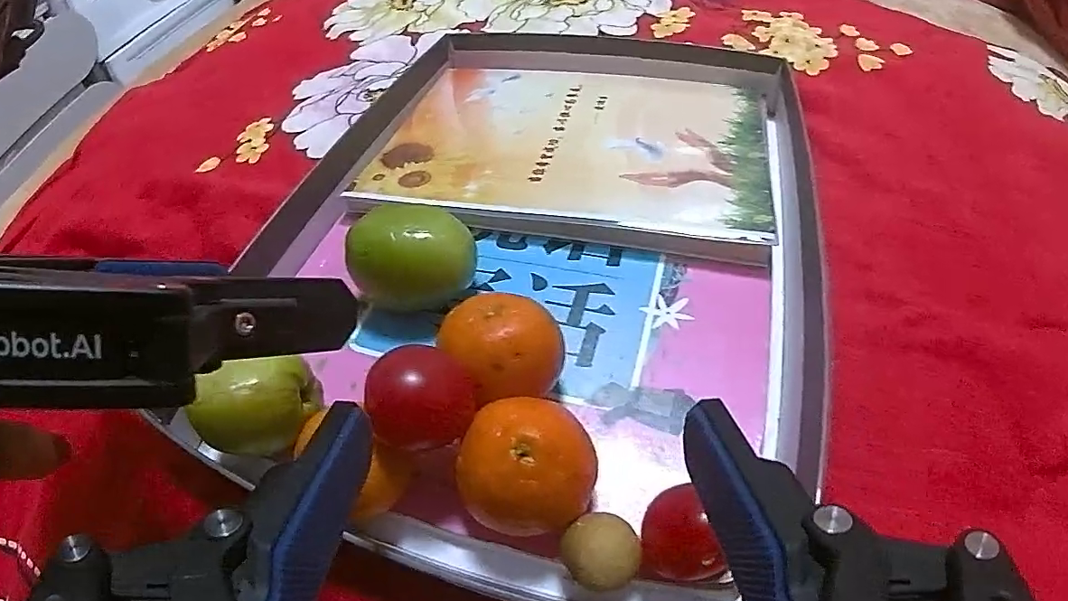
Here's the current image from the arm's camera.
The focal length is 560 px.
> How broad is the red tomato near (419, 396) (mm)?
~32 millimeters
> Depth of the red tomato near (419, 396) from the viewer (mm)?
~146 millimeters
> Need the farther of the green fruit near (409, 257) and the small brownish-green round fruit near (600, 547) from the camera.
The green fruit
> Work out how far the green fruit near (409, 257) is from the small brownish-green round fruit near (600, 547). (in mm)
~123 millimeters
